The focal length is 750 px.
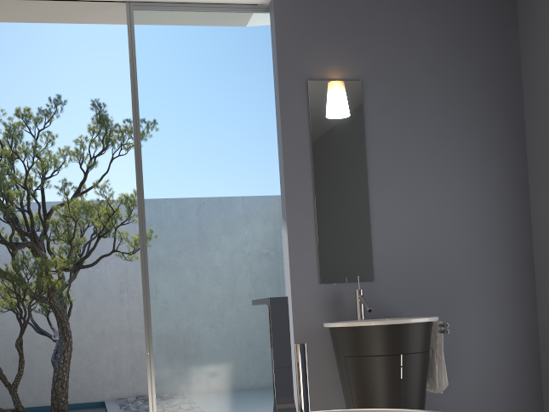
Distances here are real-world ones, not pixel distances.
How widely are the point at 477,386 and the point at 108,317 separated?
6.37 metres

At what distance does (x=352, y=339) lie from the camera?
4074 mm

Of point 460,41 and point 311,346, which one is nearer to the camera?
point 311,346

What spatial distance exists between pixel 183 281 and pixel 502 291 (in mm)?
2085

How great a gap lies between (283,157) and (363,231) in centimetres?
67

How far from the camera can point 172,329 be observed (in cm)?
451

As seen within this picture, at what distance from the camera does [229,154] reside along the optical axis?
4774 mm

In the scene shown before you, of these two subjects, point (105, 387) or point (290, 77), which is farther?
point (105, 387)

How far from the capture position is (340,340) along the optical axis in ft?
13.6

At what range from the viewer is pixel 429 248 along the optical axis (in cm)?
489

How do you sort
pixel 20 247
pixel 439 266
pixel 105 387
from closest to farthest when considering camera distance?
pixel 439 266
pixel 20 247
pixel 105 387

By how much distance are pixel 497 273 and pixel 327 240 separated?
1.18 metres

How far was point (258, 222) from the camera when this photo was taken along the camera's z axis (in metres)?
4.75

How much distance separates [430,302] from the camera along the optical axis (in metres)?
4.84

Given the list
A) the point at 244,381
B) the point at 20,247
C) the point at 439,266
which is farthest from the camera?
the point at 20,247

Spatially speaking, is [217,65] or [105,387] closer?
[217,65]

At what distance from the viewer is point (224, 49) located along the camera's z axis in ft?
16.0

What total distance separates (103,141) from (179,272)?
2775mm

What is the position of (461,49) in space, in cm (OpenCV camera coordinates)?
(121, -100, 515)

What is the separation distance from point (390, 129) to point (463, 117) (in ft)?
1.69

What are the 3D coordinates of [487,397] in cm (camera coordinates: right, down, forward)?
(138, 123, 483)

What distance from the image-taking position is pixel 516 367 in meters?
4.92

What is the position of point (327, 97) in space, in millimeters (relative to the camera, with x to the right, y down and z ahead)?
(325, -667, 4854)
